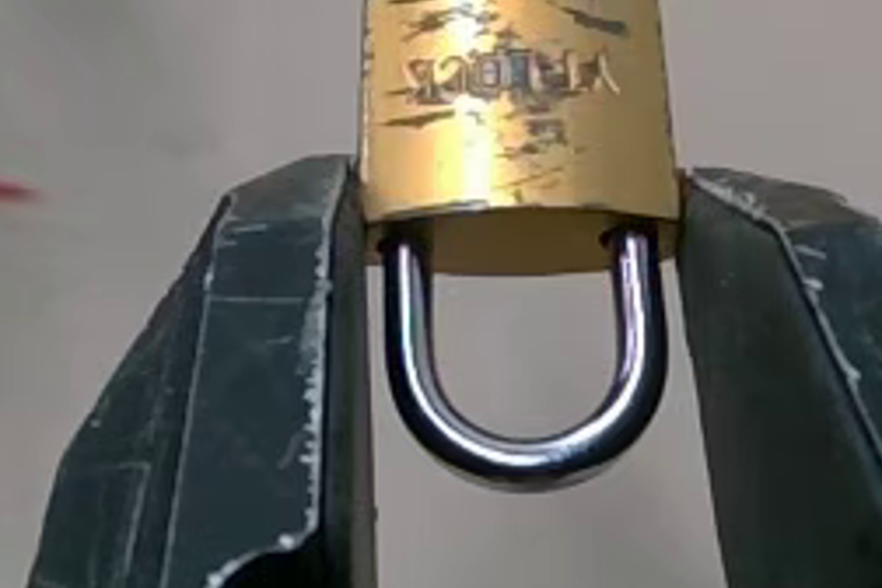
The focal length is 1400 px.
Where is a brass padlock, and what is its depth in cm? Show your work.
Pixel: (516, 152)
Opposite edges: (362, 180), (677, 180)
Size in pixels = 677 − 362 = 315 px
Physical size ≈ 2.3 cm
Distance = focal length × physical size ÷ size in pixels = 1400 × 2.3 ÷ 315 = 10.2 cm
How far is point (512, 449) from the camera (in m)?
0.10
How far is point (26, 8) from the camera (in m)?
0.27
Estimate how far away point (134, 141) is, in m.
0.24
